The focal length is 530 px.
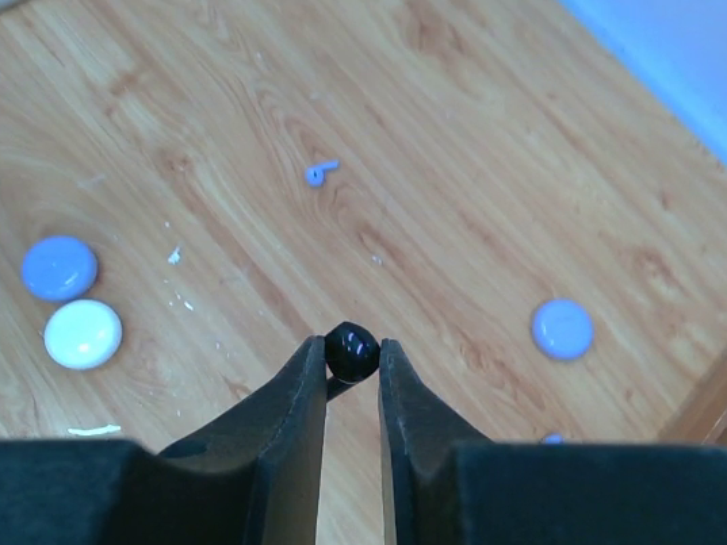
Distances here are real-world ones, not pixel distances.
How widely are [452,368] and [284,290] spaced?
14.7 cm

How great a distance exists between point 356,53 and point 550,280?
27.9cm

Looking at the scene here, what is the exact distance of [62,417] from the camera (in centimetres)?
36.7

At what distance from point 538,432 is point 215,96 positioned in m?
0.392

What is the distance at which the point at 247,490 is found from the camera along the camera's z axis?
5.1cm

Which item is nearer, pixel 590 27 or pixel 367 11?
pixel 367 11

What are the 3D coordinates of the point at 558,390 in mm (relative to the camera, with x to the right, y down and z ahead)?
(159, 96, 421)

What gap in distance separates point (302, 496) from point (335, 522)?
0.314 m

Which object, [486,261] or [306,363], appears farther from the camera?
[486,261]

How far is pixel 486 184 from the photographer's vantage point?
476mm

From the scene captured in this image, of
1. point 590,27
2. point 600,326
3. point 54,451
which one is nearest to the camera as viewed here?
point 54,451

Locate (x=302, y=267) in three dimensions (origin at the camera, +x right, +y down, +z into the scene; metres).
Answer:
(-0.049, -0.004, 0.427)

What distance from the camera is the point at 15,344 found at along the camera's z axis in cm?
37.8

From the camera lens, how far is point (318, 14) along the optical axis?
51.4cm

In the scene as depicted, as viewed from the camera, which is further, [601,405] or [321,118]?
[321,118]

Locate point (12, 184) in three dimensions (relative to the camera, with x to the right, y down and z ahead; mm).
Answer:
(-275, -69, 417)

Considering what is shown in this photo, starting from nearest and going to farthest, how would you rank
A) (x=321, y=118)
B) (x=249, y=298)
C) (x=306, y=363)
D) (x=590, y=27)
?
(x=306, y=363)
(x=249, y=298)
(x=321, y=118)
(x=590, y=27)

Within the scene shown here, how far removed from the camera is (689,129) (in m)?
0.534

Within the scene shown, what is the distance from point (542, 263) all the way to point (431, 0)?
0.971 feet

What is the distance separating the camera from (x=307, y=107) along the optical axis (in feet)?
1.567

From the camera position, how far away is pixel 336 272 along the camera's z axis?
1.408 ft

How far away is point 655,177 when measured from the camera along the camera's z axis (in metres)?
0.506

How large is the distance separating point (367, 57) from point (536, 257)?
247 mm
